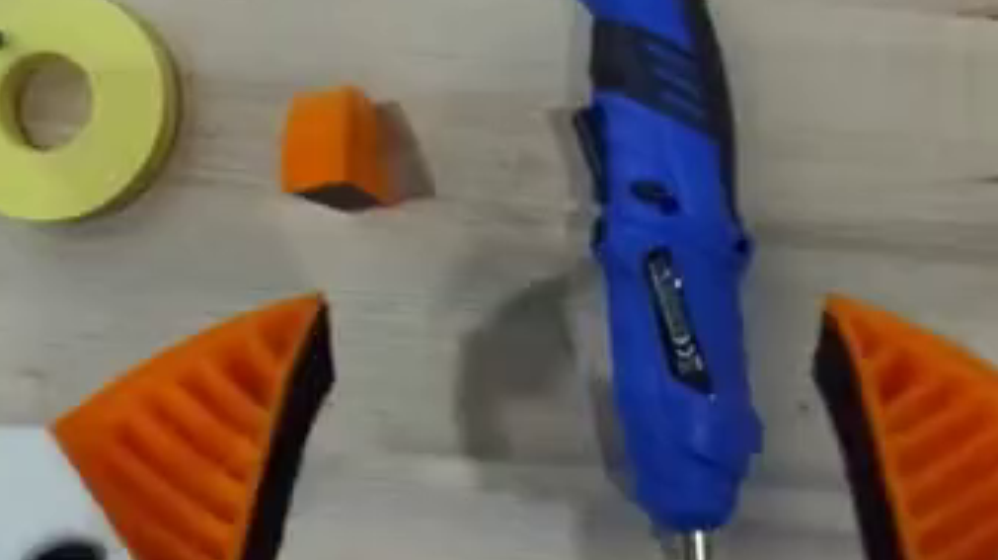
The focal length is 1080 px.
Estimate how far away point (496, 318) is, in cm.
41.2
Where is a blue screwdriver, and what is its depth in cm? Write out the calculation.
Position in the image: (670, 247)
Edges: (605, 279), (748, 259)
Size in pixels = sqrt((748 - 605)^2 + (279 - 259)^2) = 144 px
Physical size ≈ 5.1 cm
Distance = focal length * physical size / size in pixels = 1080 * 5.1 / 144 = 38.2 cm
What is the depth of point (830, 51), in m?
0.411
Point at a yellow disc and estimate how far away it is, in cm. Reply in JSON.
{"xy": [39, 22], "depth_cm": 40.4}
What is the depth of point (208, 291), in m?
0.415
